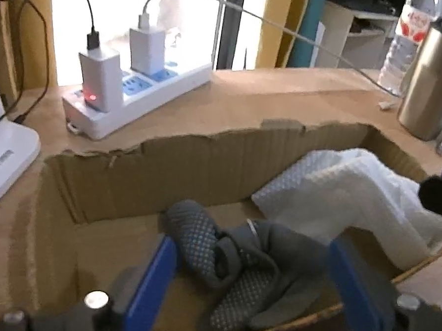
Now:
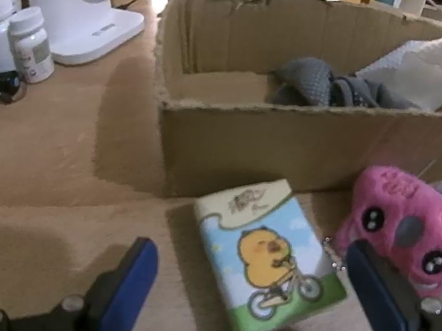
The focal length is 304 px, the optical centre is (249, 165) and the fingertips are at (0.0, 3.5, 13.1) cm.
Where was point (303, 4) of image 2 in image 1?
[182, 145]
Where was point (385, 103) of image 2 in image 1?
[275, 252]
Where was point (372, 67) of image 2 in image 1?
[269, 189]
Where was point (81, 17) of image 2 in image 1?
out of view
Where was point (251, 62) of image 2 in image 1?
[138, 208]
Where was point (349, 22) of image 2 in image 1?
[237, 152]
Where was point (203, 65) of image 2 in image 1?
[92, 215]
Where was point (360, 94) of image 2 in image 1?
[246, 250]
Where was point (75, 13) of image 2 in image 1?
out of view
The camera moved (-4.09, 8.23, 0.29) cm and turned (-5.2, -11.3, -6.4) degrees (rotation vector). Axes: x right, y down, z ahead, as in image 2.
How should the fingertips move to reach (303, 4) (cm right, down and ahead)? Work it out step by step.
In image 1: (182, 145)
Lens distortion: too large to triangulate
Depth ≈ 19.3 cm
Right of the camera ≈ 3.9 cm
Down from the camera ≈ -11.5 cm
Offset = (right, down, depth) − fingertips = (3.9, -11.5, 19.3) − (0.0, 3.5, 13.1) = (3.9, -15.0, 6.2) cm
Between the fingers? no
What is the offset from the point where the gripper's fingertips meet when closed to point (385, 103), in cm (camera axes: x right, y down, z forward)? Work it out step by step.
In image 1: (275, 252)
Lens distortion: significant, but it mostly cancels in the depth
Without the rotation = (275, 252) rotated by (5.2, 11.3, 6.4) degrees = (327, 231)
Shift in y = 231 − 103 = 128 px
Pixels from centre = 231 − 165 = 66 px
Depth = (focal length × move down − pixels from centre × move ahead) ÷ shift = (304 × 8.23 − 66 × 0.29) ÷ 128 = (2501.92 − 19.14) ÷ 128 = 2482.78 ÷ 128 = 19.4 cm
Right of the camera ≈ 9.6 cm
Down from the camera ≈ -4.3 cm
Offset = (right, down, depth) − fingertips = (9.6, -4.3, 19.4) − (0.0, 3.5, 13.1) = (9.6, -7.8, 6.3) cm
Between the fingers? no
